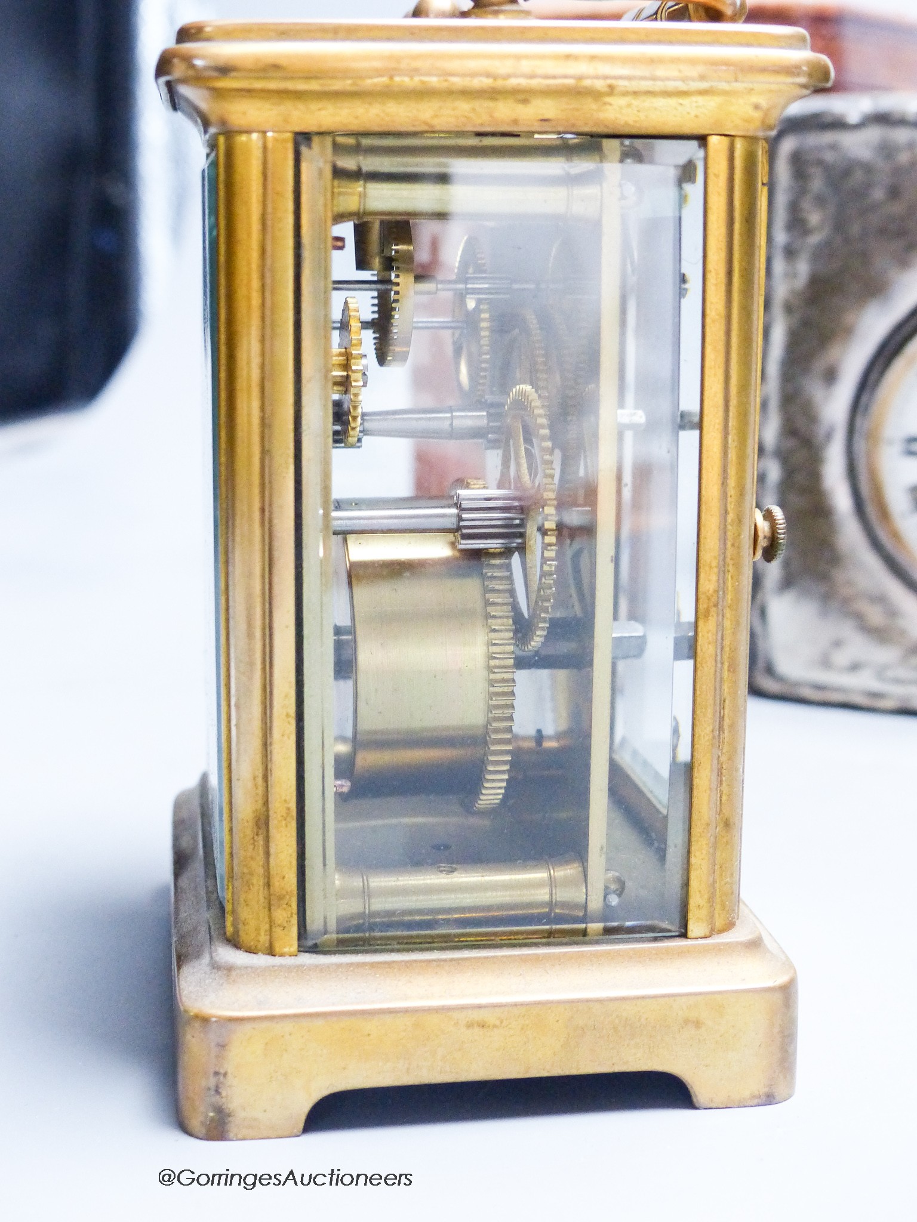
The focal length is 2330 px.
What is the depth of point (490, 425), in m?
0.262
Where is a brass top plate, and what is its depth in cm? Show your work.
Location: (489, 74)
Edges: (157, 74), (831, 74)
Size in the image = 831 − 157 = 674 px
Real size ≈ 6.7 cm
Depth = focal length × real size ÷ size in the image = 2330 × 6.7 ÷ 674 = 23.2 cm
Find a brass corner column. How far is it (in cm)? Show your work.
Location: (258, 542)
Edges: (252, 132), (264, 951)
Size in the image = √((264 − 252)² + (951 − 132)²) = 819 px
Real size ≈ 8.4 cm
Depth = focal length × real size ÷ size in the image = 2330 × 8.4 ÷ 819 = 23.9 cm
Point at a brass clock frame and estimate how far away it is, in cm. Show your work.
Location: (269, 414)
Edges: (440, 1073), (466, 21)
Size in the image = √((466 − 440)² + (1073 − 21)²) = 1052 px
Real size ≈ 10.8 cm
Depth = focal length × real size ÷ size in the image = 2330 × 10.8 ÷ 1052 = 23.9 cm
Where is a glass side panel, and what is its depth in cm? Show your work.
Location: (510, 534)
Edges: (504, 937), (522, 137)
Size in the image = √((522 − 504)² + (937 − 137)²) = 800 px
Real size ≈ 8.7 cm
Depth = focal length × real size ÷ size in the image = 2330 × 8.7 ÷ 800 = 25.3 cm
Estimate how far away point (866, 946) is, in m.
0.287
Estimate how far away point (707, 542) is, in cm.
24.4
